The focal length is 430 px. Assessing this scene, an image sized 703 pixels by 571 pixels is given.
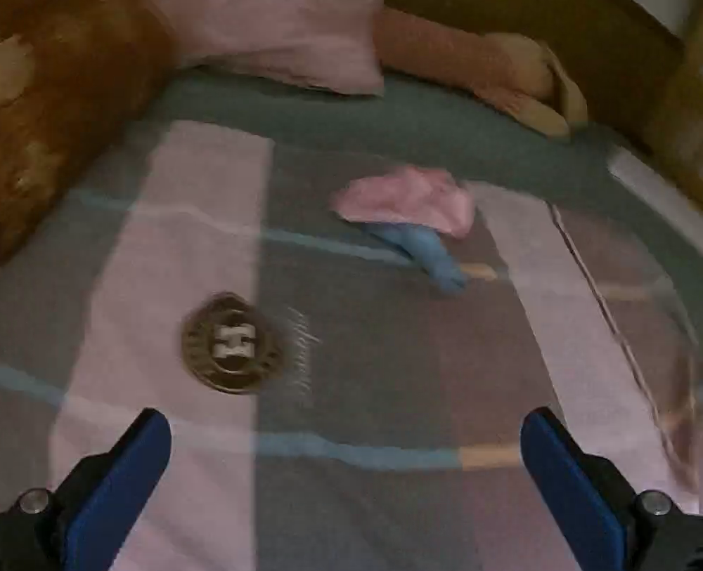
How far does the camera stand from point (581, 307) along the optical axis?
470 mm

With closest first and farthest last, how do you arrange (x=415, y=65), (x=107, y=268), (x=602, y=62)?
(x=107, y=268) < (x=415, y=65) < (x=602, y=62)

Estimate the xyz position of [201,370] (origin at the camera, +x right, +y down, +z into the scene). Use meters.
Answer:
(-0.103, 0.058, 0.280)

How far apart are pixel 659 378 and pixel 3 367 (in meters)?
0.656

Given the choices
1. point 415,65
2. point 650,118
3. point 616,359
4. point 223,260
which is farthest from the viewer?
point 650,118

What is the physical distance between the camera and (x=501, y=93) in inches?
36.59

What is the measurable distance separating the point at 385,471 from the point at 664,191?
51.17 inches

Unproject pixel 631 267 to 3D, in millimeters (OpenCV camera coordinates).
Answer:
(441, -30, 577)

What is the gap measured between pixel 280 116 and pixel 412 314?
369 mm

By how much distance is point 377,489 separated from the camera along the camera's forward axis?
0.257 metres

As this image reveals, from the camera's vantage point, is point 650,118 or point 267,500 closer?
point 267,500

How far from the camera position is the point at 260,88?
0.634m

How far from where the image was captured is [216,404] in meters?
0.266

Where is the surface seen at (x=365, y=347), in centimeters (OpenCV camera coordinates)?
(1.1, 4.8, 33.7)

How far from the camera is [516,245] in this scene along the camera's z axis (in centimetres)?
51.8

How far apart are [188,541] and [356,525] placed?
101 millimetres

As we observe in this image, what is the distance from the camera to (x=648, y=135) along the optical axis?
1.419m

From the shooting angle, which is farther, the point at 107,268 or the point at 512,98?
the point at 512,98

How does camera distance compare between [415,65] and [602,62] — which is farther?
[602,62]

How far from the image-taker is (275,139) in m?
0.526

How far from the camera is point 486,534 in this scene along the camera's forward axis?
25.1 centimetres

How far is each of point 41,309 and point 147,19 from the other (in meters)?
0.393

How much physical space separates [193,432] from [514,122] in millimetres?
958
